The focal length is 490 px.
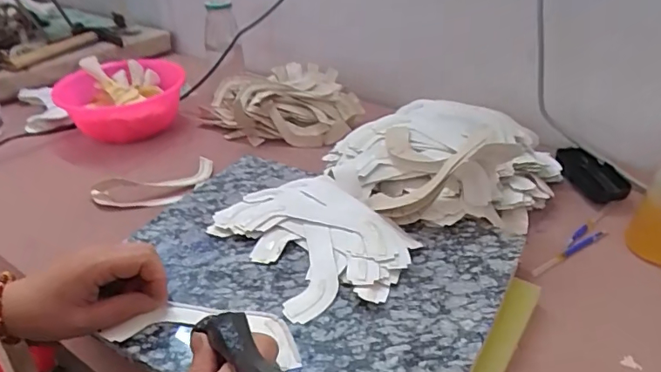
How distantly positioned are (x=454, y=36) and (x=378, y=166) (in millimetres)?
169

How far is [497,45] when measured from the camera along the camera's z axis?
0.639m

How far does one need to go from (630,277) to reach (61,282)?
0.528 metres

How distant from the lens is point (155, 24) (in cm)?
114.9

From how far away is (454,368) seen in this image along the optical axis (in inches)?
14.63

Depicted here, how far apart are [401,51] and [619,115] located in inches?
13.82

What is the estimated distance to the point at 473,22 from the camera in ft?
1.751

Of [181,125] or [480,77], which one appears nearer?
[480,77]

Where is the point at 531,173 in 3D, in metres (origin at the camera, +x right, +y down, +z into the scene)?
(0.250, -0.015, 0.614)

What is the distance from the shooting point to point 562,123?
2.316 ft

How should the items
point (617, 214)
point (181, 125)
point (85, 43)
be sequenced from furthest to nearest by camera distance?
point (85, 43) → point (181, 125) → point (617, 214)

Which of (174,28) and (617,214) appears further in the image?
(174,28)

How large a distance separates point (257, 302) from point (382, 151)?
245 mm

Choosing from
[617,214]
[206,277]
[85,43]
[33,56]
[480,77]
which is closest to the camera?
[206,277]

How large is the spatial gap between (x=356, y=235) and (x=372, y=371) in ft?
0.469

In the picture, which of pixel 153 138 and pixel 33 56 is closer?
pixel 153 138

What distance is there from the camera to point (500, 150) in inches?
20.82

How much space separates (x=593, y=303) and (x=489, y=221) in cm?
12.2

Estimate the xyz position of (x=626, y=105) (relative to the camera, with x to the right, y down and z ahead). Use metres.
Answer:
(0.410, -0.111, 0.685)

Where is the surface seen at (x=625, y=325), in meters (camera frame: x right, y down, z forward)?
(0.267, 0.126, 0.447)

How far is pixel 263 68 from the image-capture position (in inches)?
38.55

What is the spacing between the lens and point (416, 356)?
38.1cm

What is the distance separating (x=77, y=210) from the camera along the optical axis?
61.8 centimetres
